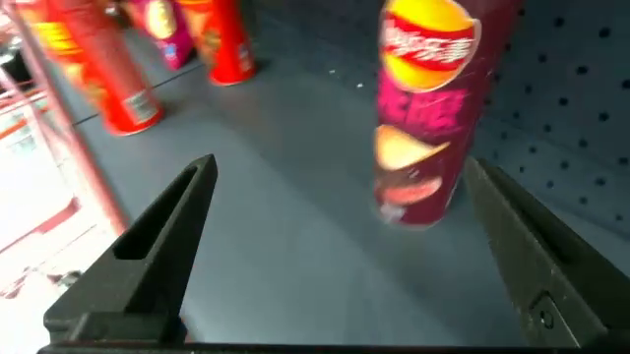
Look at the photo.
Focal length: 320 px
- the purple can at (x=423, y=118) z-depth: 182 mm
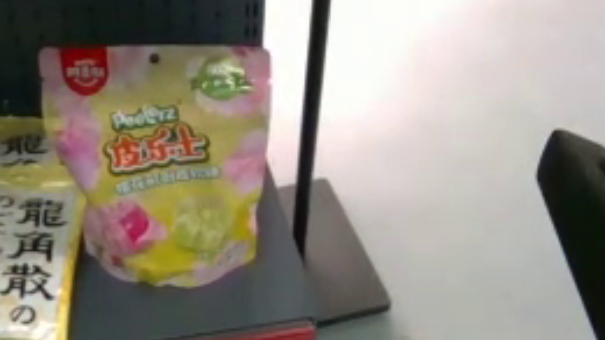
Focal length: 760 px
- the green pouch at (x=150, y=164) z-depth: 578 mm
